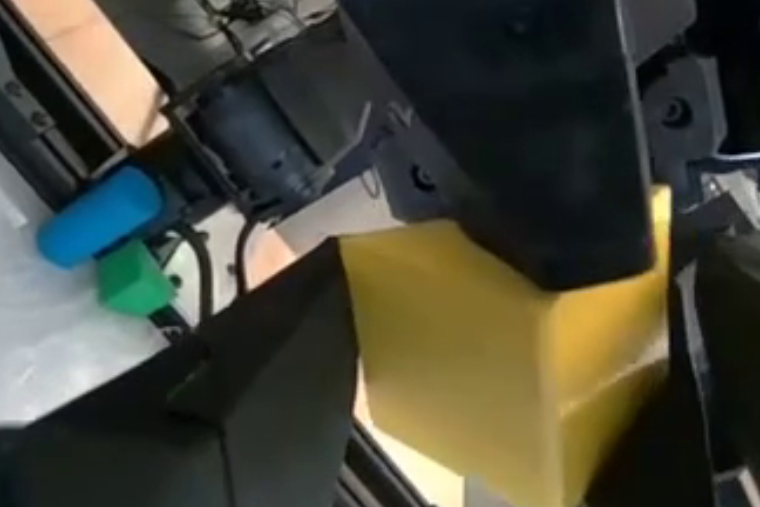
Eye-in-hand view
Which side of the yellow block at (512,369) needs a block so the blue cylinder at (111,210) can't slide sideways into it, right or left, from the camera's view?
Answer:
left
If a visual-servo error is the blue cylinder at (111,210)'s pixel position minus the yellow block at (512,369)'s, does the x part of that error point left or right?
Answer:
left
